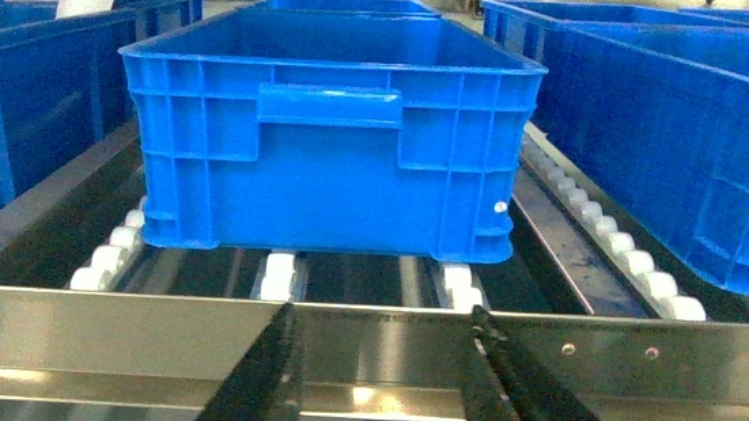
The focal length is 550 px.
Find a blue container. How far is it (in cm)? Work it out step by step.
Location: (303, 129)
Endpoints: (140, 123), (519, 143)
Size in pixels = sqrt((519 - 140)**2 + (143 - 123)**2) = 380 px
True size ~ 28.8 cm
Depth = focal length * true size / size in pixels = 550 * 28.8 / 380 = 41.7 cm
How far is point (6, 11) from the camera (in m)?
0.773
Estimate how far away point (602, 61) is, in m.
0.629
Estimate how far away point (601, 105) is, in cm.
63.3
